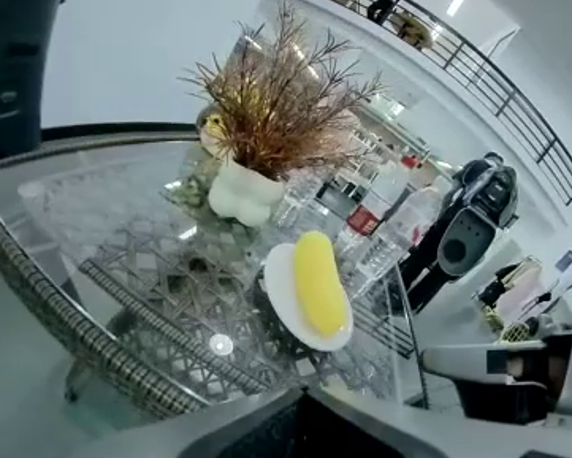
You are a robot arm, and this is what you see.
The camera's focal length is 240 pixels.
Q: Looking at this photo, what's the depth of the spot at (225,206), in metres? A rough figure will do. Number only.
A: 0.33
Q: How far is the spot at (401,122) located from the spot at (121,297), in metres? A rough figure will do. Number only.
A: 5.46
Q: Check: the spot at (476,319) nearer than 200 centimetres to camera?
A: nope
